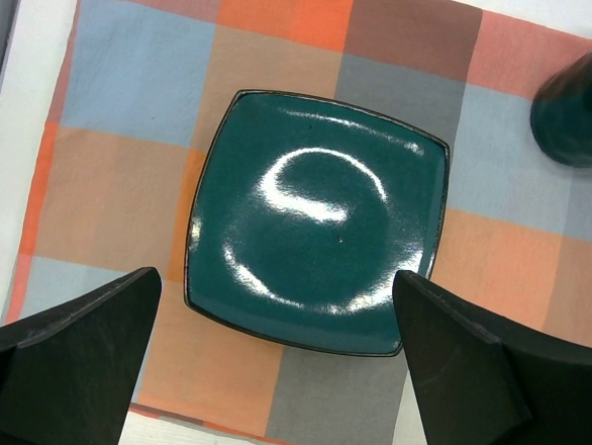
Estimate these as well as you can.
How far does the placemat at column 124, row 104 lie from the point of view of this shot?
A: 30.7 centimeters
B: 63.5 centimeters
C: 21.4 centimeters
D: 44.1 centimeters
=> A: 30.7 centimeters
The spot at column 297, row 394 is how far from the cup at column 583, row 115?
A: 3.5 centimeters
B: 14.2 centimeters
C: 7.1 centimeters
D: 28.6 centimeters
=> D: 28.6 centimeters
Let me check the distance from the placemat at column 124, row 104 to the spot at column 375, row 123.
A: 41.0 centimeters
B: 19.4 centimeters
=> B: 19.4 centimeters
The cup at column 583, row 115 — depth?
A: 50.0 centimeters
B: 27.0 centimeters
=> B: 27.0 centimeters
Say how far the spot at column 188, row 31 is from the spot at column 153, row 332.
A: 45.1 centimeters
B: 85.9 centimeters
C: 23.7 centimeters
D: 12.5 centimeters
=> C: 23.7 centimeters
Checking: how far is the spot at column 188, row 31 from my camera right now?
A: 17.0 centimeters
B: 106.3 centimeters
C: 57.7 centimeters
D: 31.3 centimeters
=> D: 31.3 centimeters
